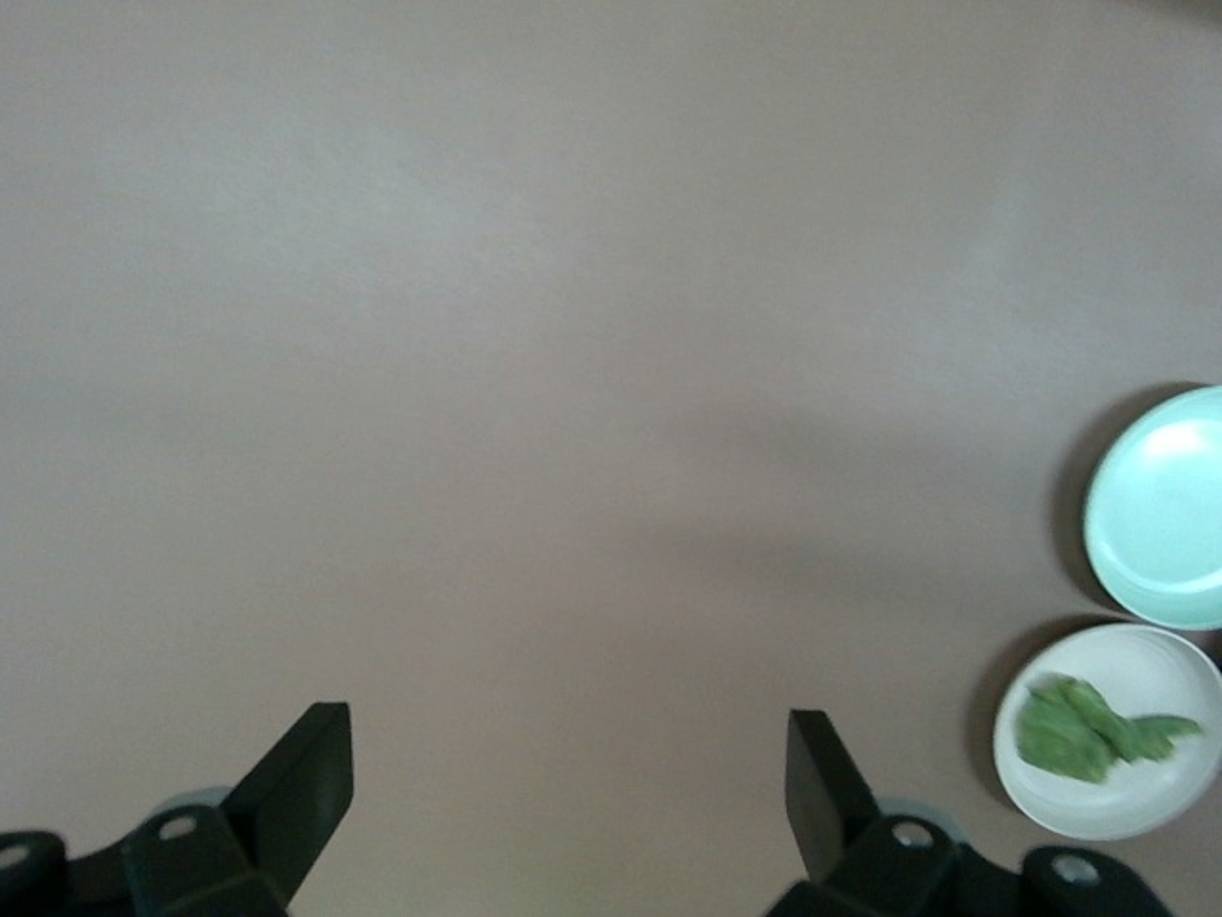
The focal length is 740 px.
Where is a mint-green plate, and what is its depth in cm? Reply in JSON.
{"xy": [1156, 488], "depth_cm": 59.4}
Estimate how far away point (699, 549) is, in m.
0.604
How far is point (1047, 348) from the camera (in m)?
0.578
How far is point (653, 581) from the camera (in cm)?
60.9
